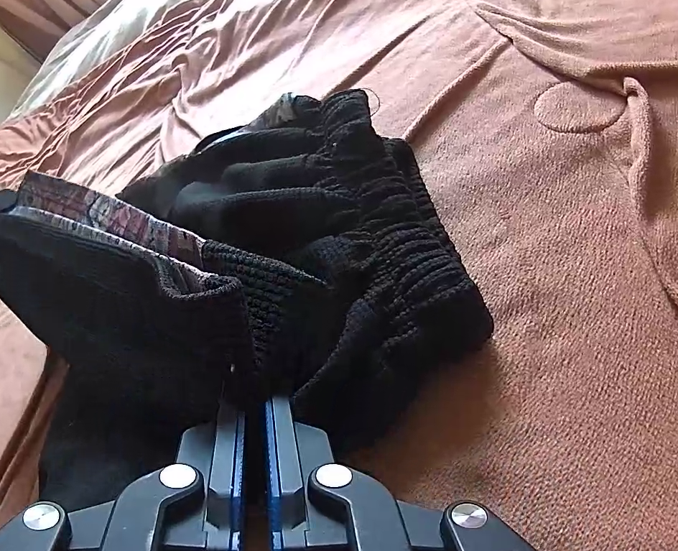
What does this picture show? A robot gripper is reaching toward a black garment with an elastic waistband that lies on a pinkish-brown blanket.
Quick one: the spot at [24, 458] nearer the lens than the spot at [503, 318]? no
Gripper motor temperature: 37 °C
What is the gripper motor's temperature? 37 °C
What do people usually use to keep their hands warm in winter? Gloves or mittens
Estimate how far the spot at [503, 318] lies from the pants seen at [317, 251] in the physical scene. 89 mm
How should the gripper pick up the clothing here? Pinch a fold of fabric and lift gently.
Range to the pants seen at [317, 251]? 200 mm
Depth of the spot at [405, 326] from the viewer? 178 mm
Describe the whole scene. A crumpled black garment with a gathered elastic band and some patterned fabric showing lies on a soft pinkish-brown blanket. The blanket is wrinkled toward the back, where the light is brighter. Two dark gripper jaws with blue inner edges reach in from the bottom of the view.
